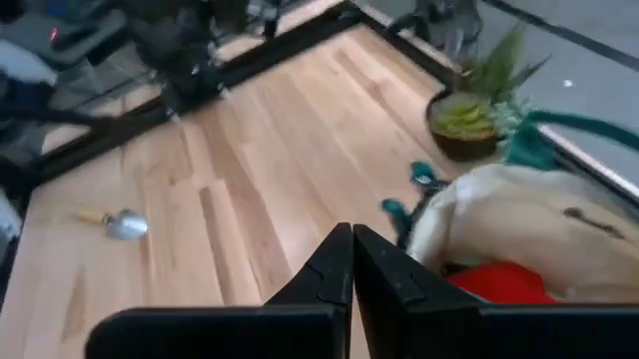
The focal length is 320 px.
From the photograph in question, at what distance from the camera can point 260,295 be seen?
1.213 feet

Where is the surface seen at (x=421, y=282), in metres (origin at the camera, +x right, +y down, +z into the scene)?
(0.019, 0.021, 0.066)

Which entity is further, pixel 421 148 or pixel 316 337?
pixel 421 148

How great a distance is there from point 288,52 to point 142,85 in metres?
0.362

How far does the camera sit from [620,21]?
167.5 centimetres

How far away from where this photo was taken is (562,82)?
1.528 m

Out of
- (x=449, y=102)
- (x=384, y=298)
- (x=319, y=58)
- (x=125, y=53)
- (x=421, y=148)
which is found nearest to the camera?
(x=384, y=298)

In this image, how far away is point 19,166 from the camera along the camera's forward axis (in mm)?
594

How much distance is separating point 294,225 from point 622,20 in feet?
7.248

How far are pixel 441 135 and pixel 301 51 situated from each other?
0.400 m

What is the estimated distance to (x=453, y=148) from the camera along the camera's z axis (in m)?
0.380

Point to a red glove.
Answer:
[499,281]

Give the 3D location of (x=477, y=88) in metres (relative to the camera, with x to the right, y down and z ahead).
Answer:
(0.164, -0.100, 0.350)

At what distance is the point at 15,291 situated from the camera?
1.542ft

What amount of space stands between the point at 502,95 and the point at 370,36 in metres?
0.348

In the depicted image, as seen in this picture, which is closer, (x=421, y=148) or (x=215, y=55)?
(x=421, y=148)

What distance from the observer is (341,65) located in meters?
0.590

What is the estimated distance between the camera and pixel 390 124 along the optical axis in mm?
473
